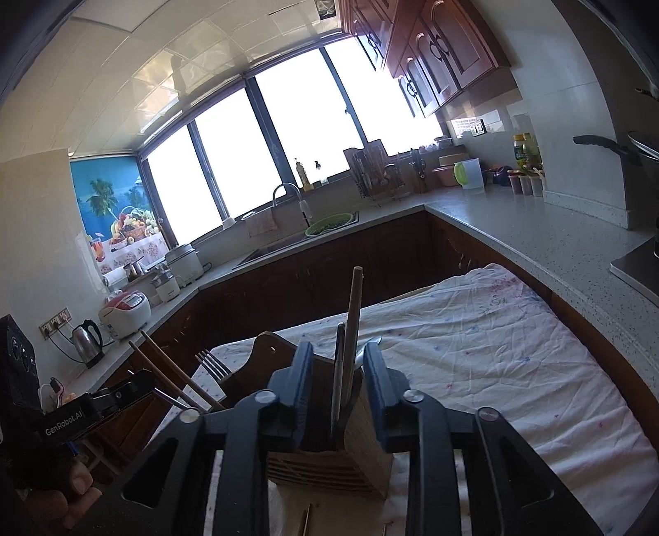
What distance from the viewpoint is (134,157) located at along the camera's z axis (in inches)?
67.11

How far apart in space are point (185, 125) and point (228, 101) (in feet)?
1.535

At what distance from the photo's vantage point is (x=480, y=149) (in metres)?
1.249

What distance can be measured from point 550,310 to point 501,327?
10.9 centimetres

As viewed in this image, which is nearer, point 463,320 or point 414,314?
point 463,320

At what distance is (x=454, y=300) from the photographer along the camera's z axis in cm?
44.6

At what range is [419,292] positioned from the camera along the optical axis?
52.5 cm

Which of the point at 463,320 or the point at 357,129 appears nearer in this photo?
the point at 463,320

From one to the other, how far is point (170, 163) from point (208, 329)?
65.95 inches

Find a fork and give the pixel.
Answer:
[214,364]

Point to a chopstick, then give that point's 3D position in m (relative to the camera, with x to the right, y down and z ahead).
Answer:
(352, 330), at (0.009, 0.024, 0.131)

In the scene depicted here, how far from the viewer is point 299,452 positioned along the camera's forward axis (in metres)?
0.161

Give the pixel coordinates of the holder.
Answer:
(329, 466)

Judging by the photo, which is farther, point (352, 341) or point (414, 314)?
point (414, 314)

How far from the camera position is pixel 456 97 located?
2.569 feet

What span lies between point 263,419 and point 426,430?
50 millimetres

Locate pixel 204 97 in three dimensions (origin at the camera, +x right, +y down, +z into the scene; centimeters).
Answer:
(-114.8, -163.7, 156.3)

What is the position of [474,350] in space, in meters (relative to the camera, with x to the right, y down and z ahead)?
(0.204, 0.098, 0.321)

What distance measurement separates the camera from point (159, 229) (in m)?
1.995

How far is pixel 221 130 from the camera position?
1.743 meters

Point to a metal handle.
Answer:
(338, 371)
